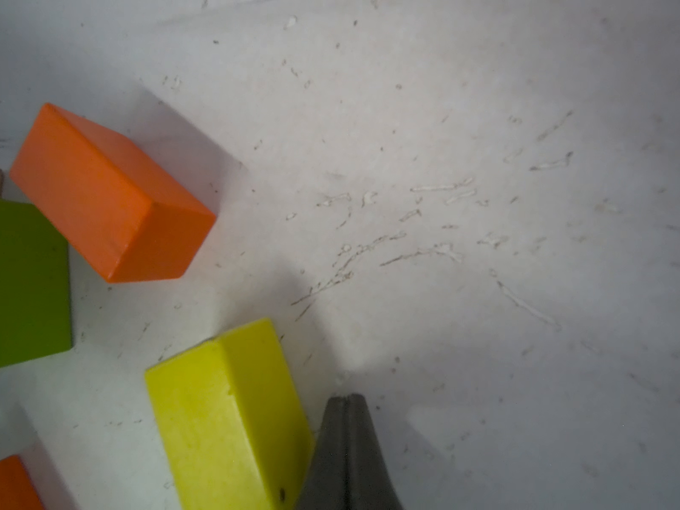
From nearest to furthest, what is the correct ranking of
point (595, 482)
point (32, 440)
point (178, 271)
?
point (595, 482), point (178, 271), point (32, 440)

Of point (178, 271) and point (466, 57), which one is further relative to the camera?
point (178, 271)

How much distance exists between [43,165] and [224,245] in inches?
2.55

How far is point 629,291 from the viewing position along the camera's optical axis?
81 mm

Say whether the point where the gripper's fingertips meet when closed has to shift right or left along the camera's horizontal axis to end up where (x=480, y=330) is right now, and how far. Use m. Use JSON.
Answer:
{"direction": "right", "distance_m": 0.043}

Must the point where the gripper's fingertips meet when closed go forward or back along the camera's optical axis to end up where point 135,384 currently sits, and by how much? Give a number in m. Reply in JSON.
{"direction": "forward", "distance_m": 0.025}

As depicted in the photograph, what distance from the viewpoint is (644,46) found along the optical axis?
0.267 feet

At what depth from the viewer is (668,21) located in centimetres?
8.0

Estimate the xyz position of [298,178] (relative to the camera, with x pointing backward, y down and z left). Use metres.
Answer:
(-0.106, -0.027, 0.015)

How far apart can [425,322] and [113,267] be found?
0.10 metres

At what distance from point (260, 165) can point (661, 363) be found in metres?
0.14

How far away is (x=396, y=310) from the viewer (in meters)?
0.10

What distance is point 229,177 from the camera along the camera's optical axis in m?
0.11

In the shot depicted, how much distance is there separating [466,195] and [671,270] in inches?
2.28

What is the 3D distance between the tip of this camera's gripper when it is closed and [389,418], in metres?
0.01

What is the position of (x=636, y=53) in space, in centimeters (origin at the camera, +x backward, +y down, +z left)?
(-8.2, -5.5, -8.8)

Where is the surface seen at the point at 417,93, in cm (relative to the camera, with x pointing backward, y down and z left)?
(-9.6, -5.2, -2.7)

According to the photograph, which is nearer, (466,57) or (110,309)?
(466,57)

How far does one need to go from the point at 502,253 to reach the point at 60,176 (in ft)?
0.49

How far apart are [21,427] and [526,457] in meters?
0.21

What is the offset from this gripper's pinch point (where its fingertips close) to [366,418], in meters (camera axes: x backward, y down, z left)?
(0.013, -0.005, -0.006)

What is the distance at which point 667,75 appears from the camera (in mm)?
80

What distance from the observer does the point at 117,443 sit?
12.3 centimetres

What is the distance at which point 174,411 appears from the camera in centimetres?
8.3

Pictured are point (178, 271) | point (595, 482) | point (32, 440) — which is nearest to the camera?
point (595, 482)

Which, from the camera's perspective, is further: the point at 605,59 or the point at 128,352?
the point at 128,352

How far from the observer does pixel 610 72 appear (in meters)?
0.08
